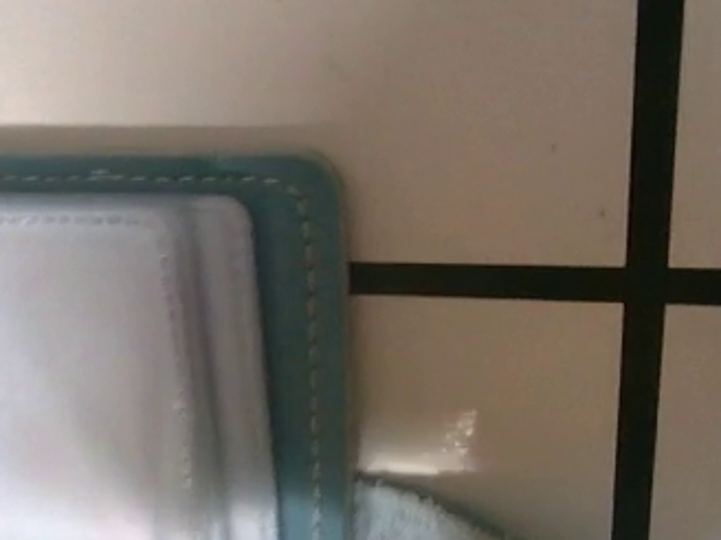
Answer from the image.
Input: how far away is pixel [425, 66] from the camera in this shot
Output: around 9.0cm
Input: How far from the camera would you say pixel [612, 117] is?
Output: around 8.7cm
Input: What's the length of the vector from pixel [328, 88] to pixel [187, 203]?
Output: around 2.0cm
Input: Give me the depth of pixel [636, 200].
Output: around 8.9cm
Input: What distance is there between pixel [425, 66] and pixel [18, 310]?
Output: around 5.6cm
Input: How far into the scene is pixel [187, 203], counting from the camera?
Output: around 9.6cm
Input: Quick check: how far is pixel [218, 271] from pixel [636, 200]?
Output: around 4.4cm
